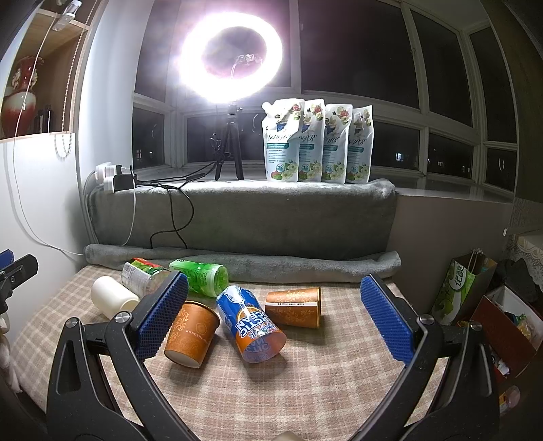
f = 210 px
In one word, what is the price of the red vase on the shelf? Unknown
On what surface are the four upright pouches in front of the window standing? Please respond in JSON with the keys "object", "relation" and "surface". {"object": "four upright pouches", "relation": "on", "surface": "window ledge"}
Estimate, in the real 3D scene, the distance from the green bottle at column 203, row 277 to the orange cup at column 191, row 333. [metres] 0.134
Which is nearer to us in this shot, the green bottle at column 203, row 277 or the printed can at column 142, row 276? printed can
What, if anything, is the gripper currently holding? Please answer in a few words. Nothing; the gripper is empty.
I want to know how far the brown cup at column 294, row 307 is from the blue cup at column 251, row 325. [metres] 0.073
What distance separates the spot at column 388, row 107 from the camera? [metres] 1.004
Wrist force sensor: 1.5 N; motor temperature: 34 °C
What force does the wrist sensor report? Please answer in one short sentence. The wrist sensor reports a force of 1.5 N.
